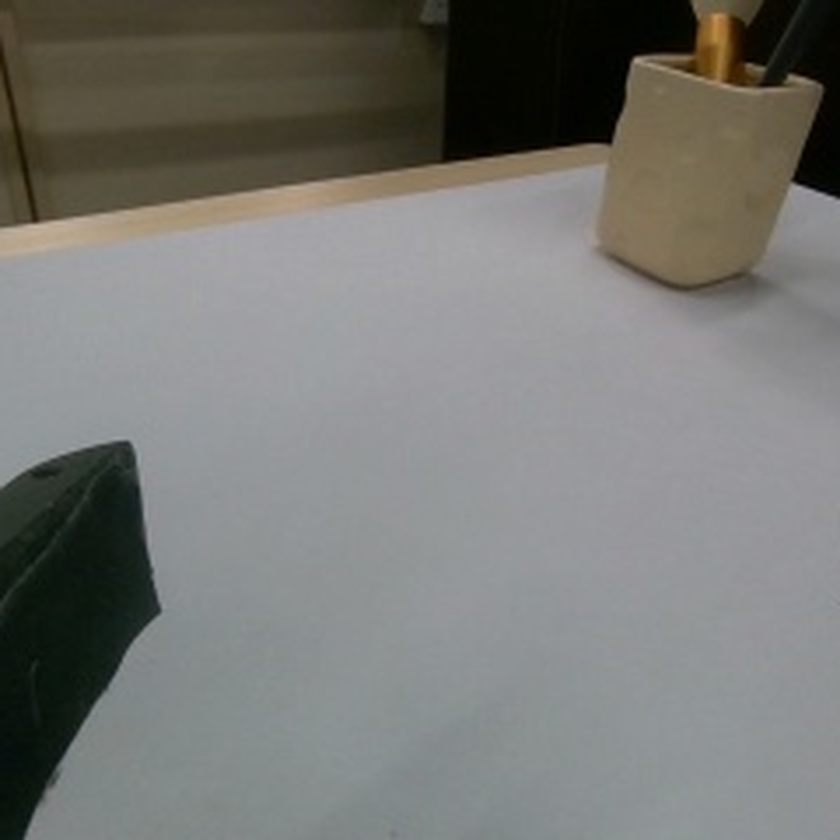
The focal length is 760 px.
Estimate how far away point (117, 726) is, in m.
0.182
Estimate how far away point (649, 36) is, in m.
1.233
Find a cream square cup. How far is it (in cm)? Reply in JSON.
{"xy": [708, 134], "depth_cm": 37.4}
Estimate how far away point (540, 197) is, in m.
0.531
